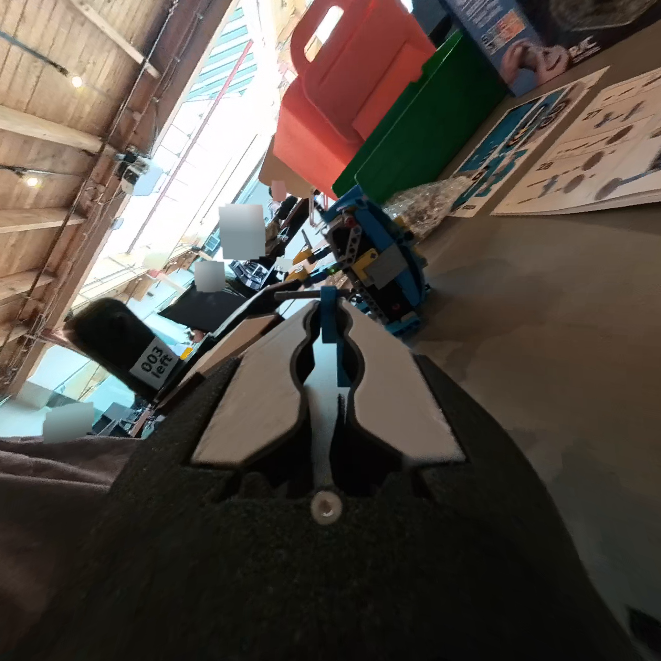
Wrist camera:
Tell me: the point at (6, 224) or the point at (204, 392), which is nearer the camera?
point at (204, 392)
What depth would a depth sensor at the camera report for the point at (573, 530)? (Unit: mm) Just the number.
109
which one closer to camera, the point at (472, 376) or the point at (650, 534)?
point at (650, 534)
